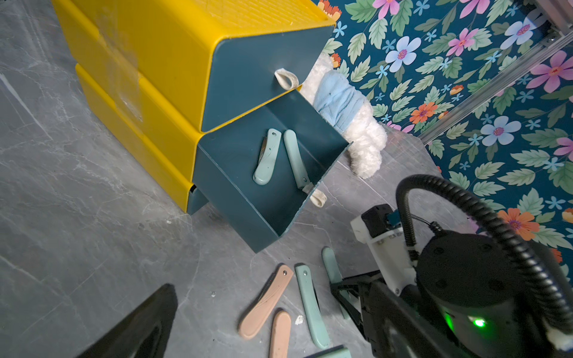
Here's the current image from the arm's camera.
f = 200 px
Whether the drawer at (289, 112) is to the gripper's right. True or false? true
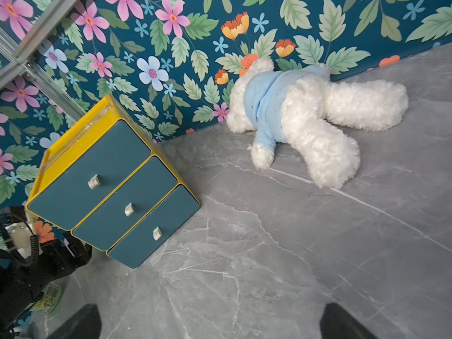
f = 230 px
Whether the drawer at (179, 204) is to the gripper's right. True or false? false
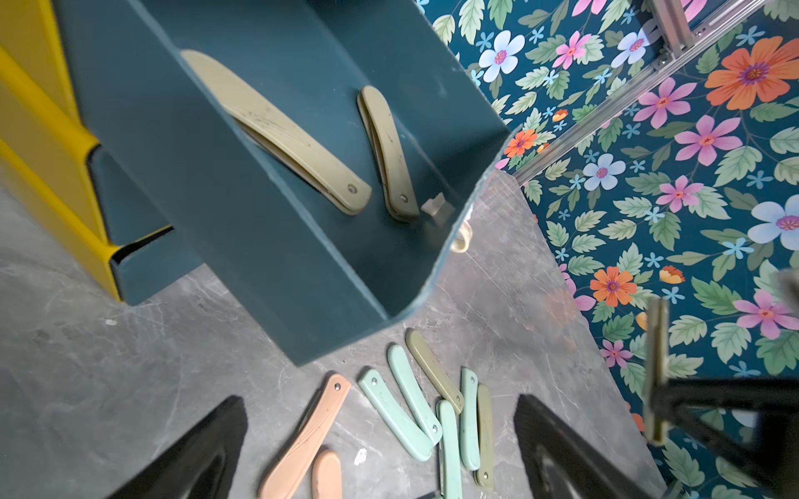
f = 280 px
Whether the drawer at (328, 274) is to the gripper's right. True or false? false
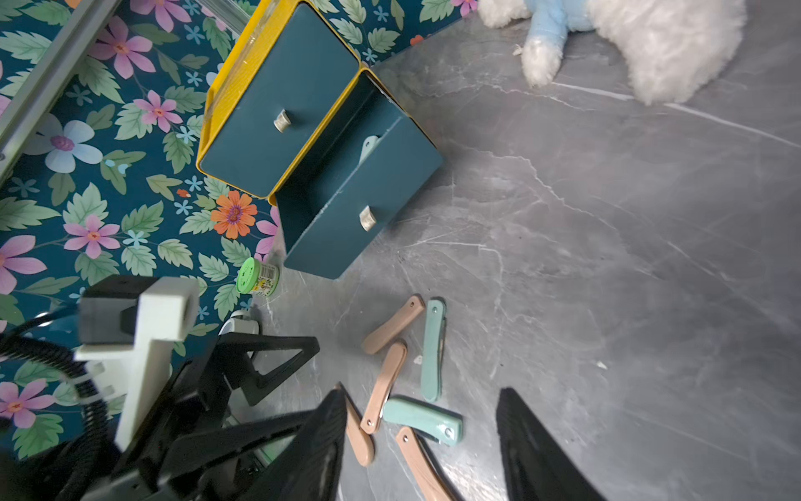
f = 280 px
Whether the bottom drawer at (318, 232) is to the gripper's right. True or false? false
